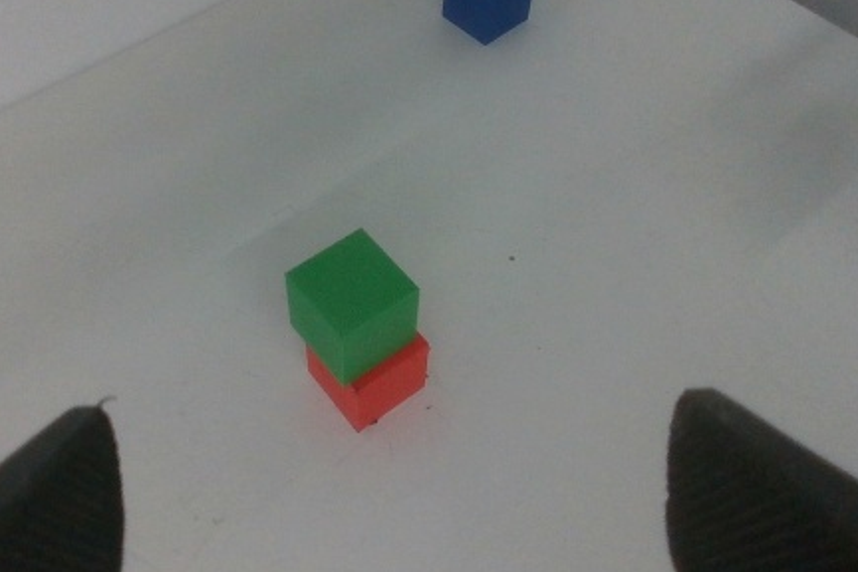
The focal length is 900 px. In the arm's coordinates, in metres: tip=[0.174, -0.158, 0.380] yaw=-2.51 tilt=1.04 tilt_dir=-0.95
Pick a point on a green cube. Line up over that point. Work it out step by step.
Green cube: pixel (352, 292)
Spot straight below the gripper: below the picture
Error right in the picture ≈ -0.008 m
Error up in the picture ≈ 0.202 m
Picture right, in the arm's axes = (cos(yaw), sin(yaw)) = (cos(-2.51), sin(-2.51)) = (-0.807, -0.590)
Picture up, in the arm's axes = (-sin(yaw), cos(yaw)) = (0.590, -0.807)
Move = error right × picture right + error up × picture up = -0.008 × (-0.807, -0.590) + 0.202 × (0.590, -0.807) = (0.126, -0.158) m
New position = tip + move = (0.174, -0.158) + (0.126, -0.158) = (0.300, -0.316) m
Distance to move = √(0.126² + (-0.158)²) = 0.202 m
Already lined up (within 0.02 m)? 0.202 ≥ 0.02, so no
